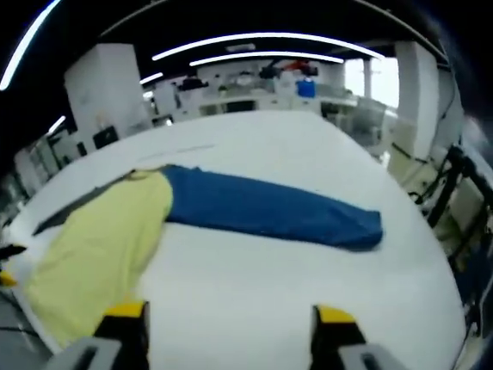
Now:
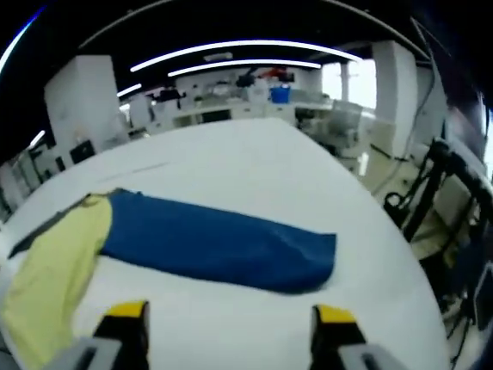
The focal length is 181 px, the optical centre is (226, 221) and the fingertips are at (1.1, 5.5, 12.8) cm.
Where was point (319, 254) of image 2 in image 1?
[369, 225]
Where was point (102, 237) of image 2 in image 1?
[167, 205]
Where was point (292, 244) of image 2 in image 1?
[348, 215]
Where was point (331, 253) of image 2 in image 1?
[378, 225]
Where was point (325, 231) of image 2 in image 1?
[370, 208]
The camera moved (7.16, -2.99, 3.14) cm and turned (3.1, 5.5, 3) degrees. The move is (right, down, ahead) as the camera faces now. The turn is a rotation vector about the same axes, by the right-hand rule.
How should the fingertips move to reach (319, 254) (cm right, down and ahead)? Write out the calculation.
Match in image 1: (369, 225)
Lens distortion: too large to triangulate
Depth by eye ≈ 16.9 cm
Right of the camera ≈ 9.8 cm
Down from the camera ≈ 3.5 cm
From the fingertips = (right, down, depth) - fingertips = (9.8, 3.5, 16.9) - (1.1, 5.5, 12.8) = (8.7, -2.0, 4.1) cm
Would closing now pinch that exact spot? no
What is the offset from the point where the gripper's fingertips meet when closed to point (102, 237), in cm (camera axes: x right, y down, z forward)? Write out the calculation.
Match in image 1: (167, 205)
Lens distortion: too large to triangulate
Depth by eye ≈ 24.1 cm
Right of the camera ≈ -19.8 cm
Down from the camera ≈ 2.4 cm
From the fingertips = (right, down, depth) - fingertips = (-19.8, 2.4, 24.1) - (1.1, 5.5, 12.8) = (-20.9, -3.1, 11.3) cm
Would closing now pinch that exact spot? no
